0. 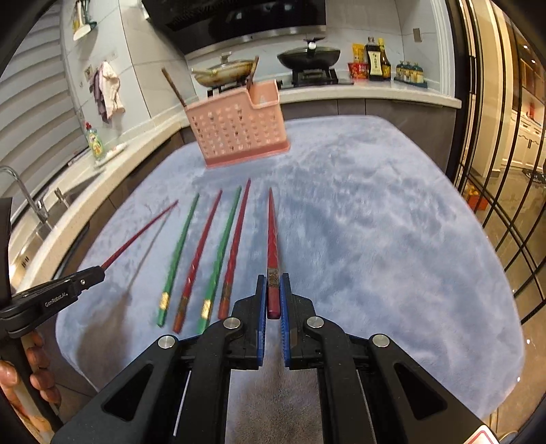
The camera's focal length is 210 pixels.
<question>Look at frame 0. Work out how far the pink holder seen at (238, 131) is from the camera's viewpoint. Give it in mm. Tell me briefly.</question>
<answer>About 374mm from the camera.</answer>
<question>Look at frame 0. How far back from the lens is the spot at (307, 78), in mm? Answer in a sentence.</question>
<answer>The depth is 849mm.</answer>
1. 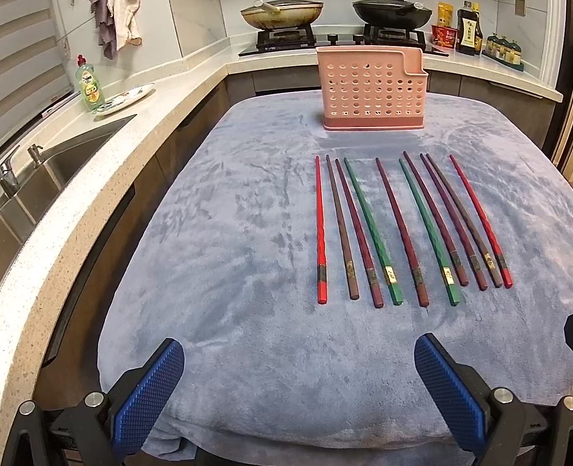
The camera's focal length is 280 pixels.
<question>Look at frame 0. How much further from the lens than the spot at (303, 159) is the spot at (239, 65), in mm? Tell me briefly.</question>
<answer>404mm farther.</answer>
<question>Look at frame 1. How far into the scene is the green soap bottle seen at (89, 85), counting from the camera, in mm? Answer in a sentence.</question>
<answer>I'd estimate 706mm.</answer>
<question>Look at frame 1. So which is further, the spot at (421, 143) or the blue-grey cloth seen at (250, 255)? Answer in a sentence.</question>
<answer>The spot at (421, 143) is deeper.</answer>
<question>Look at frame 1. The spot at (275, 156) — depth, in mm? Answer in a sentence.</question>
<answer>I'd say 430mm.</answer>
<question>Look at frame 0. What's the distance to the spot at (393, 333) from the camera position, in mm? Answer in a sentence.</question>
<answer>The spot at (393, 333) sits about 135mm away.</answer>
